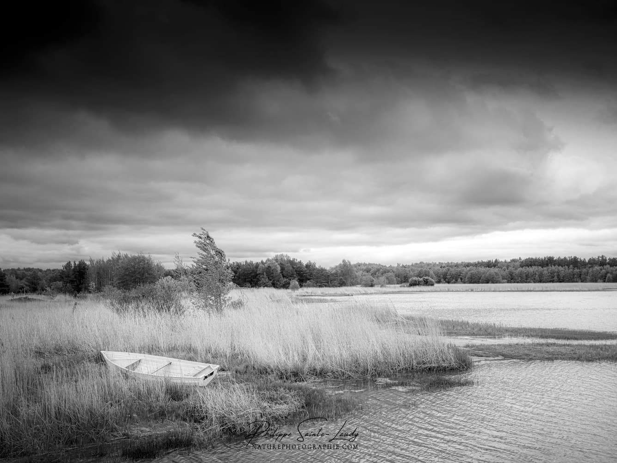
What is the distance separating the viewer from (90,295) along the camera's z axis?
38957 millimetres

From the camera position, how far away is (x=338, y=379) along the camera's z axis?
13.2 metres

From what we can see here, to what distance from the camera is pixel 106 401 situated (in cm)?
932

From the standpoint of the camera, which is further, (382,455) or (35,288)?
(35,288)

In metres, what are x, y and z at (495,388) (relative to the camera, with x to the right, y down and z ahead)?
(5.50, 4.63, 11.77)

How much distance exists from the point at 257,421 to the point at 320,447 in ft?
5.59

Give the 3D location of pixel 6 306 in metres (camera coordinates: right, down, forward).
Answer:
(-21.17, 5.28, 27.42)

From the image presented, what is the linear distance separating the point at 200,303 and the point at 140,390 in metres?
13.3

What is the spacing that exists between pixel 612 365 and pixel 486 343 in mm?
5393

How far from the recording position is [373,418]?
9.42m

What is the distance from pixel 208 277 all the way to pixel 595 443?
1830 cm

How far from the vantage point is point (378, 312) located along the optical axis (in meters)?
25.0

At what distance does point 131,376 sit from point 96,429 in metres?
2.53

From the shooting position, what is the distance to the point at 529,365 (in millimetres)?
14621

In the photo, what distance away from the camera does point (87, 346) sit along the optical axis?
576 inches

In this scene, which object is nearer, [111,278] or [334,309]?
[334,309]

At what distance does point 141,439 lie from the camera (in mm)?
8020

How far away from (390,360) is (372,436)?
618cm

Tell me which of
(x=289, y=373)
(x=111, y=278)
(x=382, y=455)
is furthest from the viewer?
(x=111, y=278)

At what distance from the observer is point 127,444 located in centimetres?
781

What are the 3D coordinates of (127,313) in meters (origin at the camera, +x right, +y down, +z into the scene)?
(-9.04, 4.09, 19.56)

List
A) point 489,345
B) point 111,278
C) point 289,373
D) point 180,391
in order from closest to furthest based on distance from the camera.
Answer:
point 180,391 → point 289,373 → point 489,345 → point 111,278

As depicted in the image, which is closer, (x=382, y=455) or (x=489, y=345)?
(x=382, y=455)
